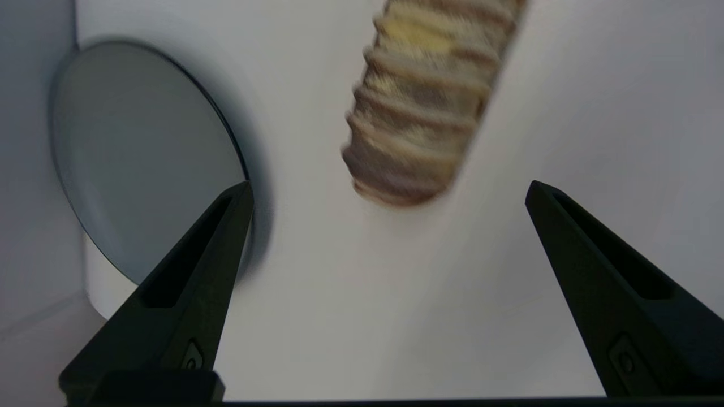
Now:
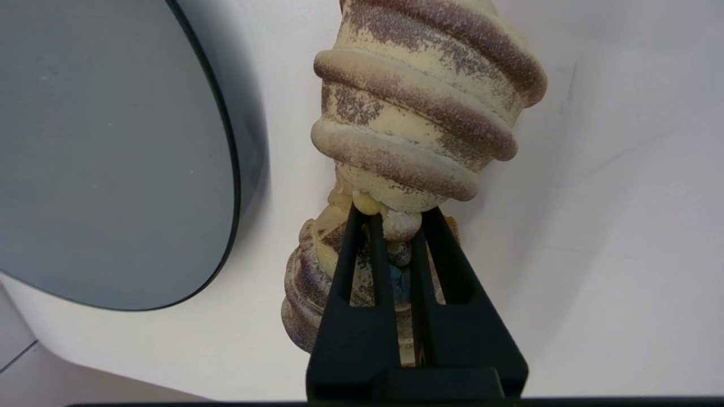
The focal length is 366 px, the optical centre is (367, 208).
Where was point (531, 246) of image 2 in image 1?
[393, 343]
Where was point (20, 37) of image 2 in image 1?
[170, 154]
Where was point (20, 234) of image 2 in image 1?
[118, 239]
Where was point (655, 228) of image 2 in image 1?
[454, 355]
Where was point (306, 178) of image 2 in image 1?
[286, 266]
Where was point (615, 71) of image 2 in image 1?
[436, 271]
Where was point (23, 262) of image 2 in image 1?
[113, 255]
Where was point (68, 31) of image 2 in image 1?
[193, 161]
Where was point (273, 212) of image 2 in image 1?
[263, 276]
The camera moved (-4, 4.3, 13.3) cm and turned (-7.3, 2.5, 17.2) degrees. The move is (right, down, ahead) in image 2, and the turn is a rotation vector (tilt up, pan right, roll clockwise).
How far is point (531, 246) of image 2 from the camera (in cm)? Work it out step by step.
Same point in image 1: (393, 343)
Lens distortion: small
With the camera's turn undone = (393, 343) rotated by (7.3, -2.5, -17.2) degrees = (407, 282)
Parallax in x = 407 - 531 = -124 px
Pixels from centre = 407 - 367 = 40 px
Depth = (focal length * move right - pixels from centre * move ahead) / parallax = (366 * (-4) - 40 * 13.3) / (-124) = (-1464 - 532) / (-124) = -1996 / (-124) = 16.1 cm
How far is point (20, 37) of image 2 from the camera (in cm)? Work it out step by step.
Same point in image 1: (170, 154)
Lens distortion: small
With the camera's turn undone = (170, 154) rotated by (7.3, -2.5, -17.2) degrees = (131, 170)
Parallax in y = 170 - 37 = 133 px
Pixels from centre = 170 - 208 = -38 px
Depth = (focal length * move down - pixels from centre * move ahead) / parallax = (366 * 4.3 - (-38) * 13.3) / 133 = (1573.8 - (-505.4)) / 133 = 2079.2 / 133 = 15.6 cm
